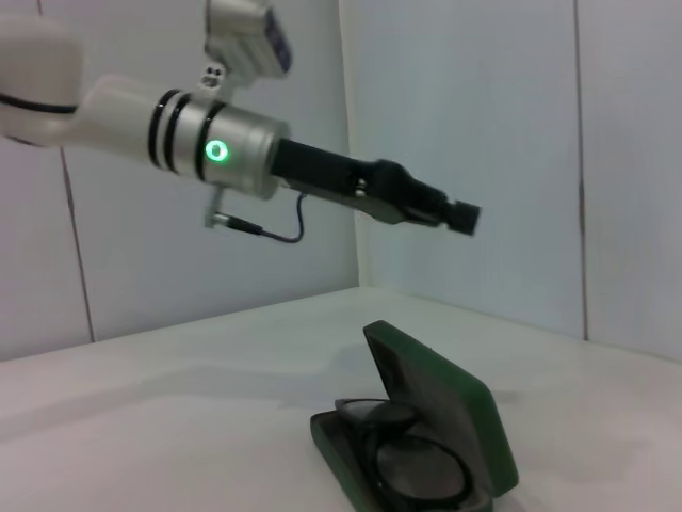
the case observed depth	39.7 centimetres.
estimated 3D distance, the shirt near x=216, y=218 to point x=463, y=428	Not in frame.
